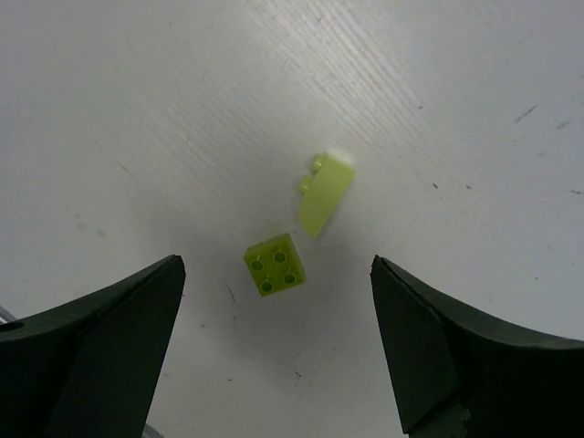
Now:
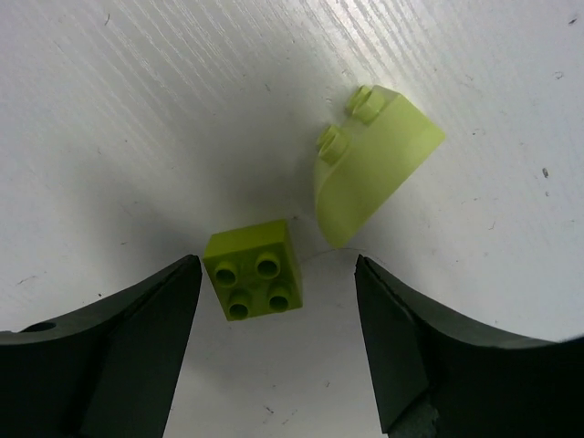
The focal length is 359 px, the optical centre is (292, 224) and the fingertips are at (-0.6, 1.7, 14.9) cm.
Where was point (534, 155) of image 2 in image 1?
[425, 177]
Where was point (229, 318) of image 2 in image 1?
[261, 292]
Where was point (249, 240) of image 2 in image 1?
[268, 244]
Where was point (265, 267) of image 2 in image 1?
[279, 257]
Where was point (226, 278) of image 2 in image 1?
[257, 266]
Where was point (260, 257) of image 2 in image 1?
[274, 252]
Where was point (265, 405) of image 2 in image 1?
[294, 370]
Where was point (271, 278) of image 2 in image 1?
[282, 263]
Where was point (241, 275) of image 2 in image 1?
[265, 263]
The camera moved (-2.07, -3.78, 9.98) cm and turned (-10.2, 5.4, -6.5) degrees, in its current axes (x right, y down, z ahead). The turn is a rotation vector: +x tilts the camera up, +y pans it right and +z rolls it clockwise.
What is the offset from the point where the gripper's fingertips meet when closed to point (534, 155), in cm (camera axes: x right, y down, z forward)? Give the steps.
Match in image 1: (425, 177)
Lens distortion: small
With the camera's turn undone = (425, 177) rotated by (10.2, -5.4, 6.5) degrees = (400, 126)
Shift in x = 400 - 534 = -134 px
Pixels from centre = 400 - 292 = 108 px
Depth = (focal length * move right - pixels from centre * move ahead) / shift = (359 * (-2.07) - 108 * 9.98) / (-134) = (-743.13 - 1077.84) / (-134) = -1820.97 / (-134) = 13.6 cm
Right of the camera ≈ 9.3 cm
Down from the camera ≈ -2.7 cm
Offset = (right, down, depth) - fingertips = (9.3, -2.7, 13.6) - (-0.6, 1.7, 14.9) = (9.9, -4.4, -1.3) cm
Between the fingers? no
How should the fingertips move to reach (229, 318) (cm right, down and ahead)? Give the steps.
Match in image 1: (261, 292)
Lens distortion: small
With the camera's turn undone = (261, 292) rotated by (10.2, -5.4, 6.5) degrees = (223, 222)
Shift in y = 222 - 318 = -96 px
Pixels from centre = 222 - 224 = -2 px
Depth = (focal length * move down - pixels from centre * move ahead) / shift = (359 * (-3.78) - (-2) * 9.98) / (-96) = (-1357.02 - (-19.96)) / (-96) = -1337.06 / (-96) = 13.9 cm
Right of the camera = (x - centre x) * depth / focal length = (229 - 292) * 13.9 / 359 = -2.4 cm
Down from the camera = (y - centre y) * depth / focal length = (318 - 224) * 13.9 / 359 = 3.6 cm
Offset = (right, down, depth) - fingertips = (-2.4, 3.6, 13.9) - (-0.6, 1.7, 14.9) = (-1.8, 1.9, -1.0) cm
Between the fingers? yes
